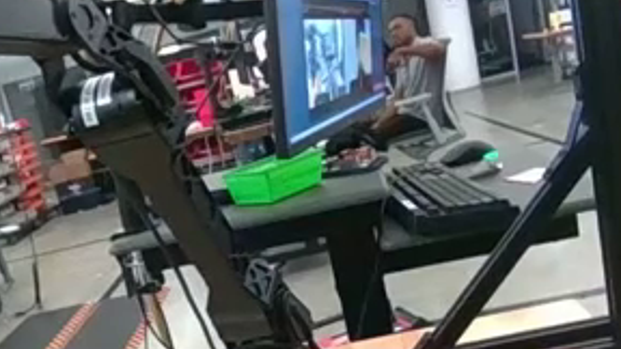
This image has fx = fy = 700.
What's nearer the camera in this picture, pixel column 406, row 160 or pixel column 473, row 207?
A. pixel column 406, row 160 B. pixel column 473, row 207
B.

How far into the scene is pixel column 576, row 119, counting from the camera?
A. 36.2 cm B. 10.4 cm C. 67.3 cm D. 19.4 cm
C.

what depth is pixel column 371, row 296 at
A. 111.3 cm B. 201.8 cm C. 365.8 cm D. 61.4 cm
A.

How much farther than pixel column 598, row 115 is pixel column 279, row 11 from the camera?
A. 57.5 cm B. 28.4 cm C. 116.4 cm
B.

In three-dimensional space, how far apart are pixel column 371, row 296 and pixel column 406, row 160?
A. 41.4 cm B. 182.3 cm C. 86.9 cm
A.

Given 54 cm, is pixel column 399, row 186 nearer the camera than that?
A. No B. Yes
A.

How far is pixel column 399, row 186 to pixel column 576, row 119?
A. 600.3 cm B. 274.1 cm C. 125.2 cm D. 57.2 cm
D.

